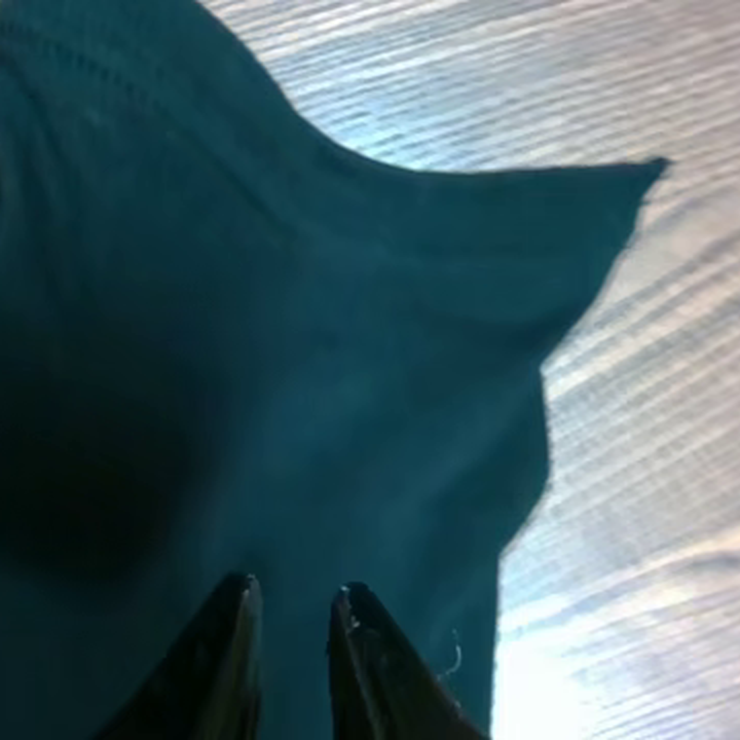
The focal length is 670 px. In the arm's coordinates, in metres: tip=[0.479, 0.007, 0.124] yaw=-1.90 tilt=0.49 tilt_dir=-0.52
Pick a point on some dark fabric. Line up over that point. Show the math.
Dark fabric: at (223, 321)
Going straight down, the gripper lands at: (257, 483)
Gap right in the image: about -0.013 m
Gap up in the image: about 0.053 m
Image right, in the arm's axes = (cos(yaw), sin(yaw)) = (cos(-1.90), sin(-1.90)) = (-0.323, -0.946)
Image up, in the arm's axes = (-sin(yaw), cos(yaw)) = (0.946, -0.323)
Move = gap right * image right + gap up * image up = -0.013 * (-0.323, -0.946) + 0.053 * (0.946, -0.323) = (0.054, -0.005) m
New position = tip + move = (0.479, 0.007) + (0.054, -0.005) = (0.533, 0.002) m
Length of the move = sqrt(0.054^2 + (-0.005)^2) = 0.054 m
Lined up before the move (within 0.02 m)? 0.054 >= 0.02, so no
